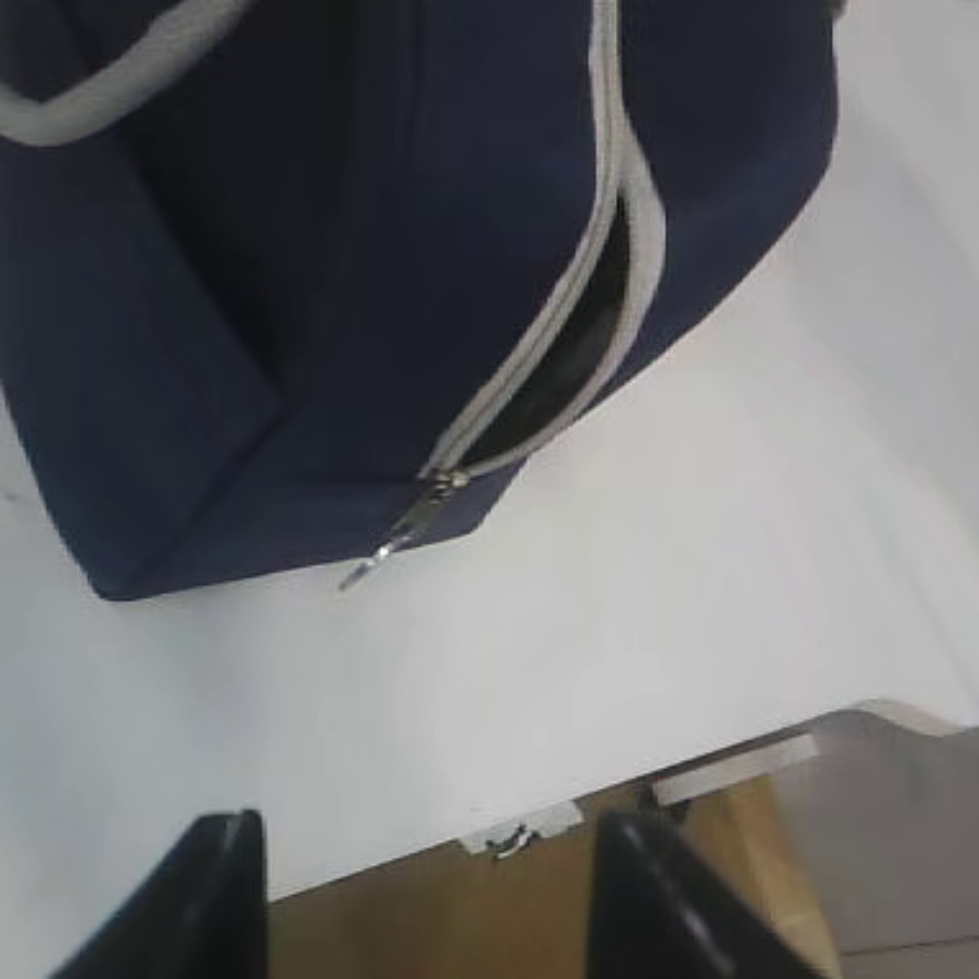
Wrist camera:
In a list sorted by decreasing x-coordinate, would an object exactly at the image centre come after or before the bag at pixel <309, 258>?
before

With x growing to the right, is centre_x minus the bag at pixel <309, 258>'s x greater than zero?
yes

